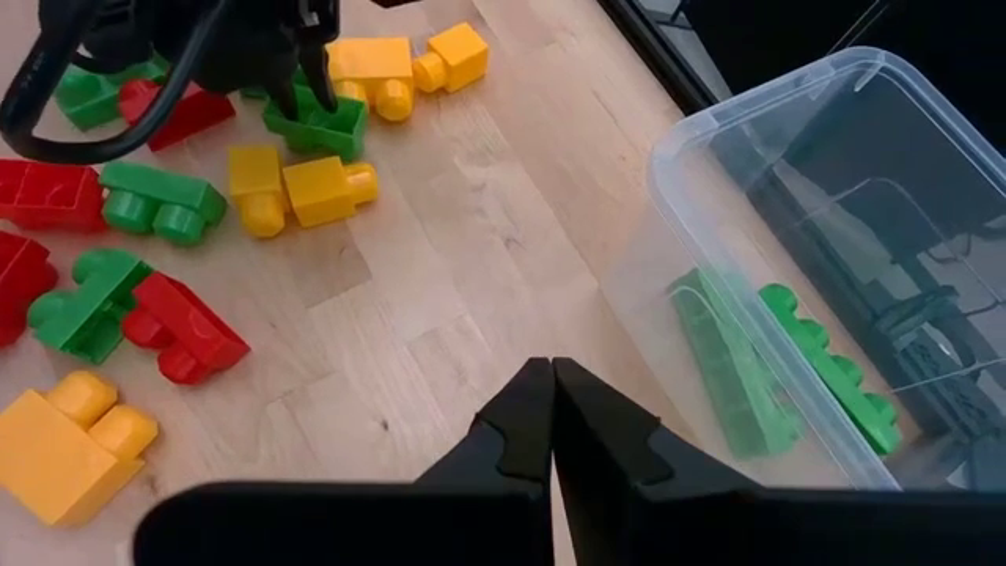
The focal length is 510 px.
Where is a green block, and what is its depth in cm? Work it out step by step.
Location: (74, 316)
Opposite edges: (63, 351), (108, 249)
Apparent size = sqrt((108 - 63)^2 + (351 - 249)^2) = 111 px
Physical size: about 6.2 cm
Distance from the camera = focal length * physical size / apparent size = 510 * 6.2 / 111 = 28.5 cm
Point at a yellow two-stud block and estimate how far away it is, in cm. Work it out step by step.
Location: (74, 437)
Opposite edges: (19, 398), (118, 490)
Apparent size = sqrt((118 - 19)^2 + (490 - 398)^2) = 135 px
Physical size: about 6.9 cm
Distance from the camera = focal length * physical size / apparent size = 510 * 6.9 / 135 = 26.1 cm
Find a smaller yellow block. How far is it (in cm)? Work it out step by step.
Location: (330, 186)
Opposite edges: (289, 199), (376, 179)
Apparent size = sqrt((376 - 289)^2 + (199 - 179)^2) = 89 px
Physical size: about 5.8 cm
Distance from the camera = focal length * physical size / apparent size = 510 * 5.8 / 89 = 33.2 cm
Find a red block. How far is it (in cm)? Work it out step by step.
Location: (173, 324)
Opposite edges: (135, 289), (216, 370)
Apparent size = sqrt((216 - 135)^2 + (370 - 289)^2) = 115 px
Physical size: about 6.6 cm
Distance from the camera = focal length * physical size / apparent size = 510 * 6.6 / 115 = 29.3 cm
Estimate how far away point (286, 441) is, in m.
0.302
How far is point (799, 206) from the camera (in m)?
0.365
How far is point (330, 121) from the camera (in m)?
0.352
